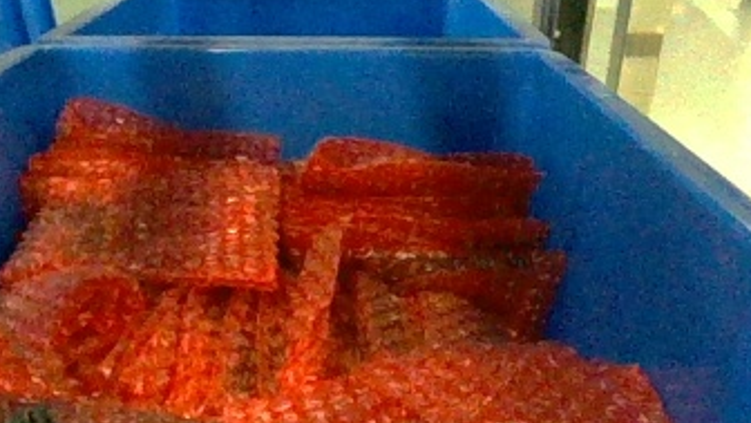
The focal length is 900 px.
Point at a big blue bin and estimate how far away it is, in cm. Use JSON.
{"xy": [403, 5], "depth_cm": 102.9}
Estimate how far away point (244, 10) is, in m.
1.024
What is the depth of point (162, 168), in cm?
53.3
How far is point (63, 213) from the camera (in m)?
0.492
